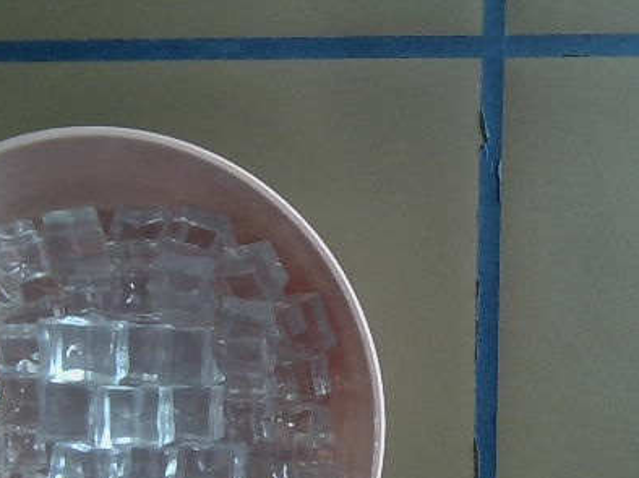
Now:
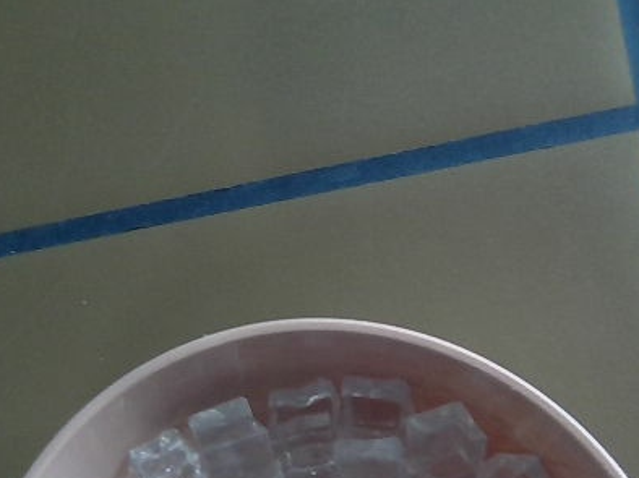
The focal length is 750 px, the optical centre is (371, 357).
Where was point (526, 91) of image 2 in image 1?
[393, 5]
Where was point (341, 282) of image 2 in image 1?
[208, 139]
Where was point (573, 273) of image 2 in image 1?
[401, 167]
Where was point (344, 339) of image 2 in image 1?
[164, 155]
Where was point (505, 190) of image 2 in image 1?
[359, 86]
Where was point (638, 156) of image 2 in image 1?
[473, 79]
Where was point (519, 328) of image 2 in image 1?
[349, 205]
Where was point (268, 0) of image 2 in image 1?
out of view
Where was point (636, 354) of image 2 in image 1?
[439, 244]
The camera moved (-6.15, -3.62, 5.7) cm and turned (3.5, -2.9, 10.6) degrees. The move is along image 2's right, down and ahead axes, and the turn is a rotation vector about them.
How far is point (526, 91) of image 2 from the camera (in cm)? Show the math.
Same point in image 1: (393, 5)
Lens distortion: small
Corrected for the turn = (393, 5) rotated by (-3.5, 2.9, -10.6) degrees = (370, 57)
Shift in x = 370 − 526 = -156 px
Pixels from centre = 370 − 371 = -1 px
Depth = (focal length × move right − pixels from centre × move ahead) / shift = (750 × (-6.15) − (-1) × 5.7) / (-156) = (-4612.5 − (-5.7)) / (-156) = -4606.8 / (-156) = 29.5 cm
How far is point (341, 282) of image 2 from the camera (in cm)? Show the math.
Same point in image 1: (208, 139)
Lens distortion: small
Corrected for the turn = (208, 139) rotated by (-3.5, 2.9, -10.6) degrees = (217, 219)
Shift in x = 217 − 341 = -124 px
Pixels from centre = 217 − 371 = -154 px
Depth = (focal length × move right − pixels from centre × move ahead) / shift = (750 × (-6.15) − (-154) × 5.7) / (-124) = (-4612.5 − (-877.8)) / (-124) = -3734.7 / (-124) = 30.1 cm
